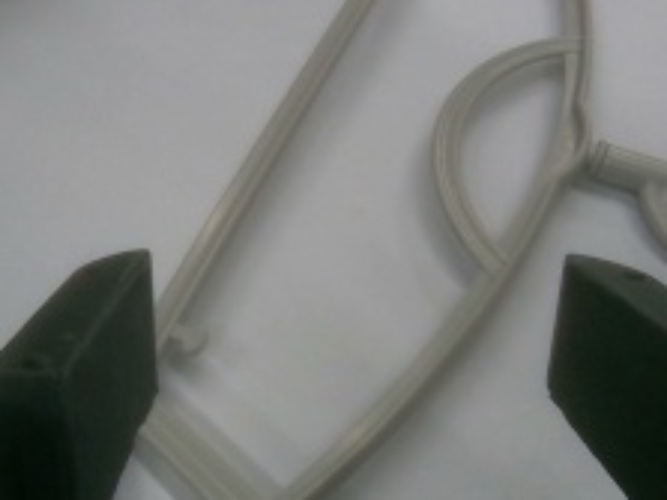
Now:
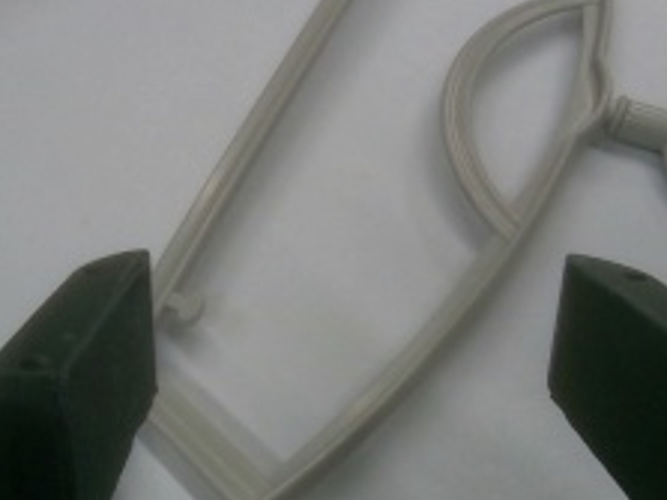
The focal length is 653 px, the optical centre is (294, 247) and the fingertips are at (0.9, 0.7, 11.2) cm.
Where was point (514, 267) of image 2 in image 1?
[501, 301]
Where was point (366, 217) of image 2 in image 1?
[361, 253]
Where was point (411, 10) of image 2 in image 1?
[403, 55]
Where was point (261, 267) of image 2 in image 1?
[262, 301]
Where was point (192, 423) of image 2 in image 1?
[196, 450]
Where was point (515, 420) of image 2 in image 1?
[503, 447]
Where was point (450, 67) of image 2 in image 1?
[439, 111]
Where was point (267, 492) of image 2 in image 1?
out of view
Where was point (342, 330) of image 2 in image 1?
[340, 361]
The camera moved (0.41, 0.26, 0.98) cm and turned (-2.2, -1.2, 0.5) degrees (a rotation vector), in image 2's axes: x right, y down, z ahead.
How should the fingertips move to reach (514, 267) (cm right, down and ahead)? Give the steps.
In image 1: (501, 301)
Lens distortion: small
Without the rotation = (501, 301) rotated by (2.2, 1.2, -0.5) degrees = (516, 274)
Shift in y = 274 - 267 = 7 px, too small to triangulate
Depth by eye ≈ 19.3 cm
Right of the camera = (x - centre x) · depth / focal length = (514 - 294) · 19.3 / 653 = 6.5 cm
Down from the camera = (y - centre y) · depth / focal length = (267 - 247) · 19.3 / 653 = 0.6 cm
Offset = (right, down, depth) - fingertips = (6.5, 0.6, 19.3) - (0.9, 0.7, 11.2) = (5.6, -0.1, 8.1) cm
If I closed now, would that point be between the fingertips? no
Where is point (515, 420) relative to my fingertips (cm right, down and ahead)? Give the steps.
In image 1: (503, 447)
Lens distortion: small
Without the rotation = (503, 447) rotated by (2.2, 1.2, -0.5) degrees = (517, 419)
Shift in x = 517 - 515 = 2 px, too small to triangulate
Depth by eye ≈ 16.9 cm
Right of the camera = (x - centre x) · depth / focal length = (515 - 294) · 16.9 / 653 = 5.7 cm
Down from the camera = (y - centre y) · depth / focal length = (420 - 247) · 16.9 / 653 = 4.5 cm
Offset = (right, down, depth) - fingertips = (5.7, 4.5, 16.9) - (0.9, 0.7, 11.2) = (4.8, 3.8, 5.7) cm
If I closed now, would that point be between the fingertips? no
